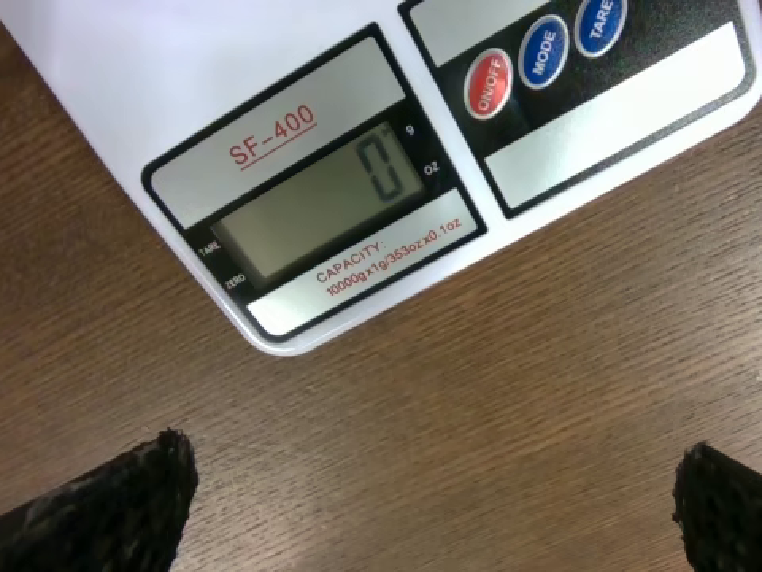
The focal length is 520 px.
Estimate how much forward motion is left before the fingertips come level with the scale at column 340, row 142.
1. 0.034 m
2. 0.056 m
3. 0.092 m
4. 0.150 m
2
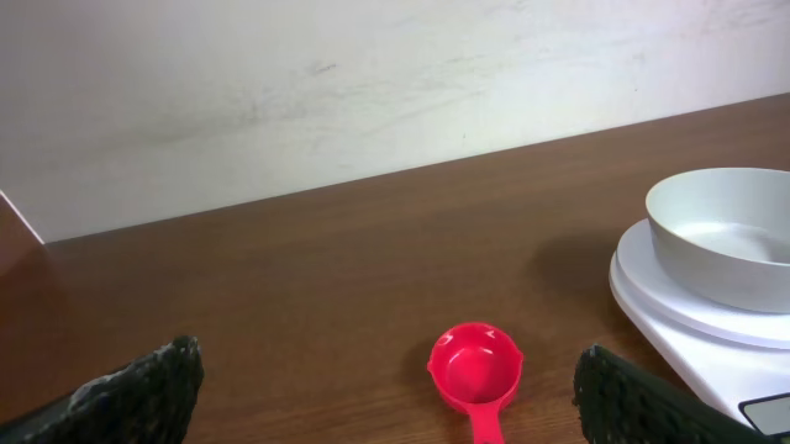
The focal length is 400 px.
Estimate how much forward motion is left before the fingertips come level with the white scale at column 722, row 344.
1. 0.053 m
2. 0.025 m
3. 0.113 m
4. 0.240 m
3
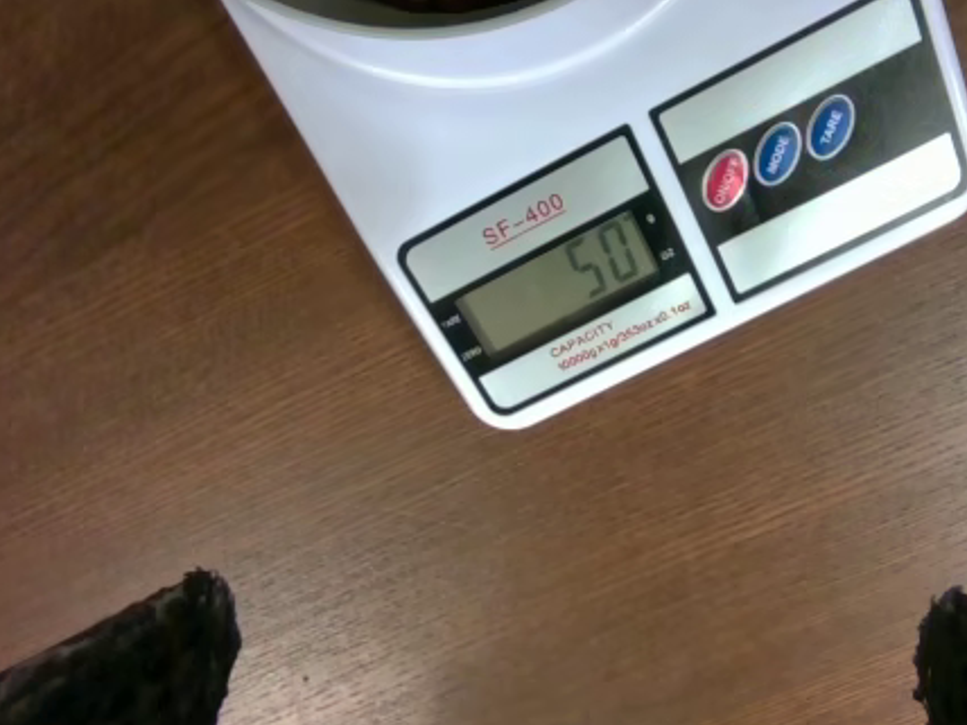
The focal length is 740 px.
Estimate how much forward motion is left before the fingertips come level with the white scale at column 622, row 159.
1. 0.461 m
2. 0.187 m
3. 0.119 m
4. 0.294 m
3
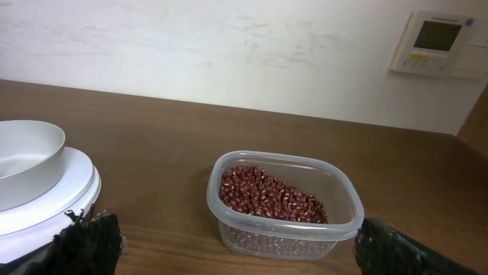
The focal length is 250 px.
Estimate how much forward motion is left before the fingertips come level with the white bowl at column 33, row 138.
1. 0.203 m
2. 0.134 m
1
